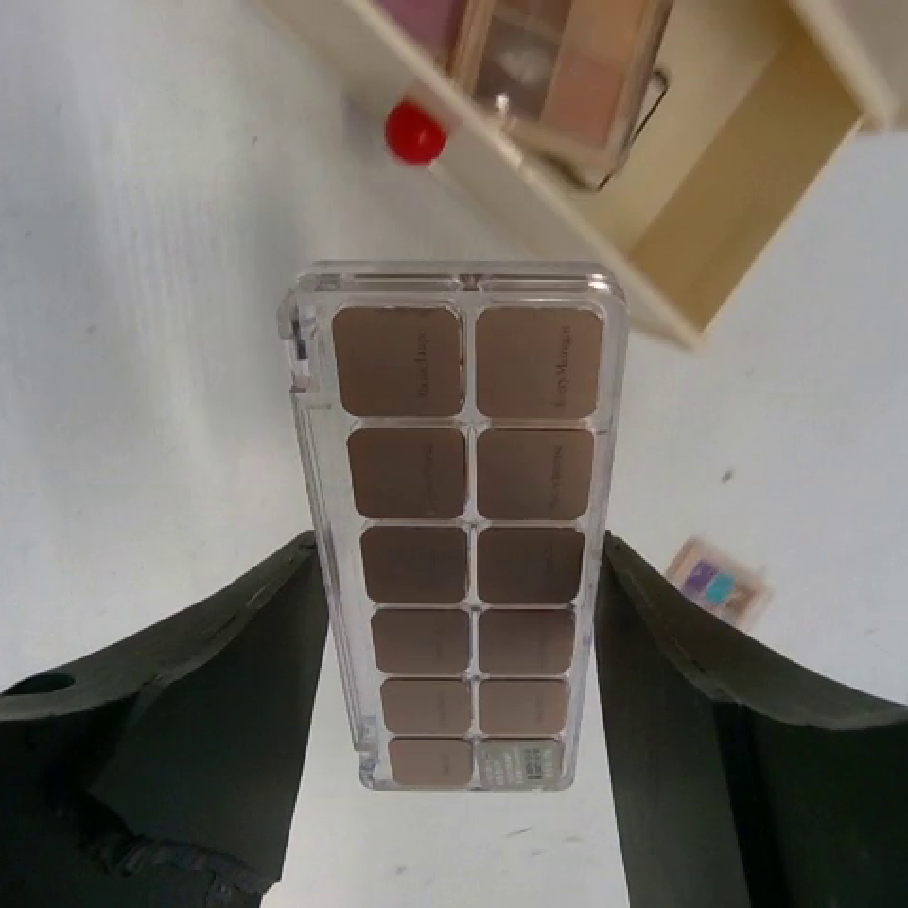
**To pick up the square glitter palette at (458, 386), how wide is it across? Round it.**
approximately 5 centimetres

